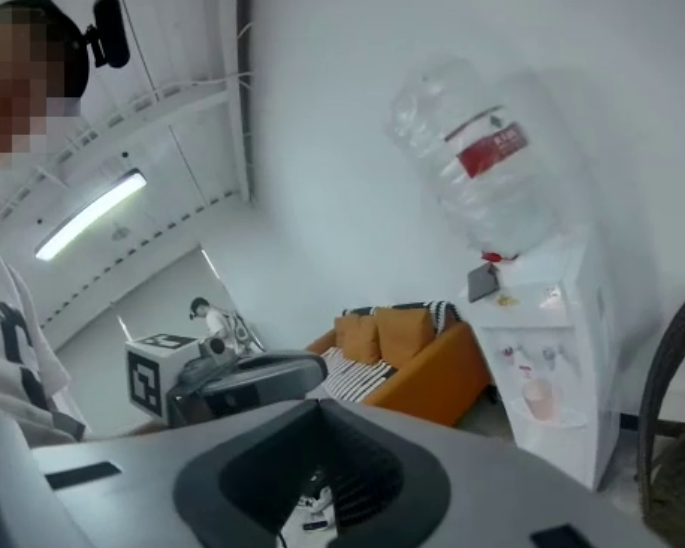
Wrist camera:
Q1. In this picture, how far from the camera is pixel (317,138)? Round it.
A1. 1.3 meters

Q2. Judging from the image, how far is pixel (317,138) from pixel (151,327)? Round it.
A2. 3.2 meters

Q3. Is pixel (334,171) at less than 0.7 meters from the camera?
A3. no

Q4. Would you say pixel (151,327) or pixel (141,169) is farther from the camera?
A4. pixel (151,327)

